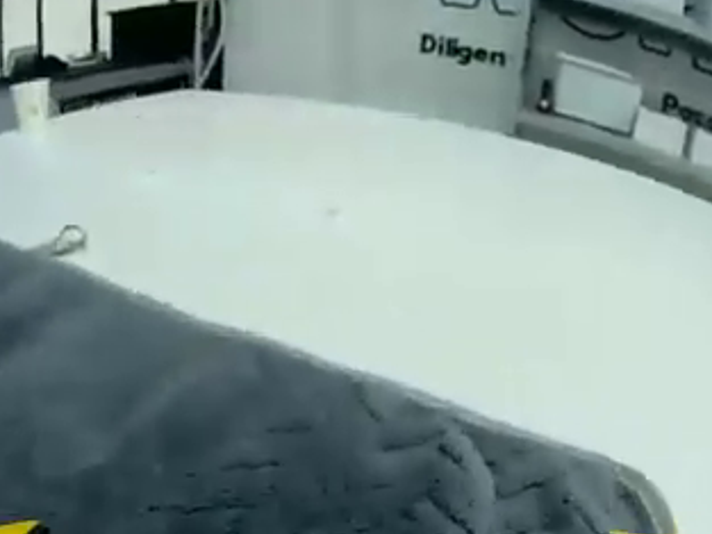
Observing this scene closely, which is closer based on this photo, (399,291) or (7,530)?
(7,530)

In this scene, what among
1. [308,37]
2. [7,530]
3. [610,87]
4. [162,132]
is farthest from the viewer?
[308,37]

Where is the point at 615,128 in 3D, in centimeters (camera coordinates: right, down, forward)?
(113.8, -62.6, 183.5)

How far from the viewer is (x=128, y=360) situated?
7.08 inches

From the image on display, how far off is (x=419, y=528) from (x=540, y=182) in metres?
0.51

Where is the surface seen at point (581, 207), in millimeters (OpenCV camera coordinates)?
(246, -69, 484)

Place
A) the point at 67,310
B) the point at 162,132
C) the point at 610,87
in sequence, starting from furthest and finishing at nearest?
the point at 610,87 > the point at 162,132 > the point at 67,310

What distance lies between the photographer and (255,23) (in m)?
2.48

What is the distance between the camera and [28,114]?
652mm

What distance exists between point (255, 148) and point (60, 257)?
0.32 metres

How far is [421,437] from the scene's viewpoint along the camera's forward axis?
0.527 feet

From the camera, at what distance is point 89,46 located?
12.292 ft

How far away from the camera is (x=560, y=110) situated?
1.90 m

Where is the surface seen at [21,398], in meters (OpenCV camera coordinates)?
(-0.128, 0.049, 0.148)

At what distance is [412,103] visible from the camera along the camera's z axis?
251.5cm

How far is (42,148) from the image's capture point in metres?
0.55

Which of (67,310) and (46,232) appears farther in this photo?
(46,232)

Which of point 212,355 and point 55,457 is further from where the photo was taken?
point 212,355

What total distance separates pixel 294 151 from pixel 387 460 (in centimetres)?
44.8

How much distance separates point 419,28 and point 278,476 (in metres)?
2.61

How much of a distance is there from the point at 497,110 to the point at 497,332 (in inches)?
93.66

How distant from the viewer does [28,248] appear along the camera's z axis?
0.27m

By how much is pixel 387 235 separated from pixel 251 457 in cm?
22.2
